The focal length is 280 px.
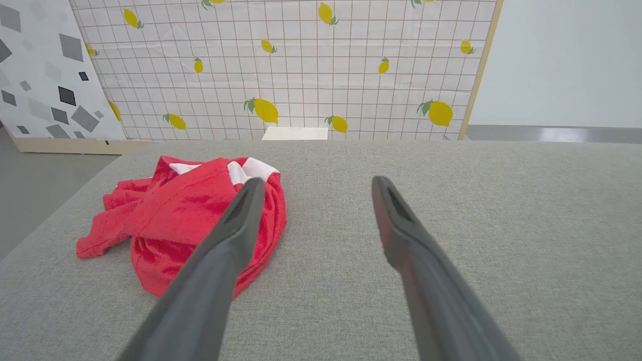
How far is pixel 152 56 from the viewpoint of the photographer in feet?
2.765

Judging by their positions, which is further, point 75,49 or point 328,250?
point 75,49

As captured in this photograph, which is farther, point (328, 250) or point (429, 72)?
point (429, 72)

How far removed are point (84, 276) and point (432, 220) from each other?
35.4cm

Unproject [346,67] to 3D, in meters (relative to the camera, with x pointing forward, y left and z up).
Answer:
(0.848, -0.078, 0.352)

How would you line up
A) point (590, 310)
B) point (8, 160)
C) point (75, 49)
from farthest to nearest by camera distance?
point (8, 160), point (75, 49), point (590, 310)

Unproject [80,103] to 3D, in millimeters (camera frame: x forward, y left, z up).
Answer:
(952, 889, 282)

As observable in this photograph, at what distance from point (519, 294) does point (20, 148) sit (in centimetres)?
172.3

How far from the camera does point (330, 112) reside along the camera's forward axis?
939mm

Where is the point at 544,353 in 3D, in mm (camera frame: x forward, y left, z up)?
(204, -161, -125)

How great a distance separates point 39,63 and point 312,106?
37.86 inches

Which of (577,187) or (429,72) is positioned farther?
(429,72)

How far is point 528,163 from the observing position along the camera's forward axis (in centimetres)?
39.8

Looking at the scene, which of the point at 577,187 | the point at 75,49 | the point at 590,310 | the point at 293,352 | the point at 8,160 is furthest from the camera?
the point at 8,160

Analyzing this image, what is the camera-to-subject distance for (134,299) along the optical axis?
0.237 metres

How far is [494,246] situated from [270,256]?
0.215m

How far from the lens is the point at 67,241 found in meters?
0.298

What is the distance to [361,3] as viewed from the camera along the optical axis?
2.440 ft

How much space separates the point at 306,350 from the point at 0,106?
1535 mm

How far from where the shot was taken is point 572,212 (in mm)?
311

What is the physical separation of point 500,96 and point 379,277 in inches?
43.40

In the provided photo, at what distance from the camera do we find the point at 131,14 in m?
0.767

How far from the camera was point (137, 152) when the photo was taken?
0.472m
